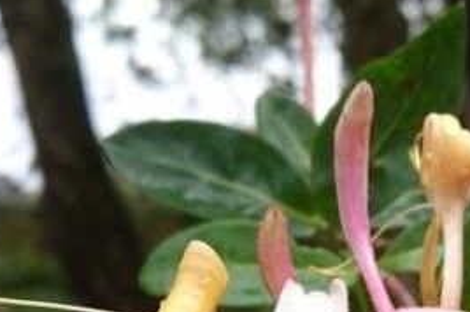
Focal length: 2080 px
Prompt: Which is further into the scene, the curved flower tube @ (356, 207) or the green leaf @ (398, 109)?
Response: The green leaf

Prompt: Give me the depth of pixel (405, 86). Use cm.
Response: Around 25.5 cm

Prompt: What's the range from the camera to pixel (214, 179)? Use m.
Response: Around 0.273 m

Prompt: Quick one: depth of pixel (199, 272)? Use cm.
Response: Around 19.3 cm

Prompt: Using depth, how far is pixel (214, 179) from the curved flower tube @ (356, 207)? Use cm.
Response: Around 6.1 cm

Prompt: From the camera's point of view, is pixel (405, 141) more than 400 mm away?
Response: Nope

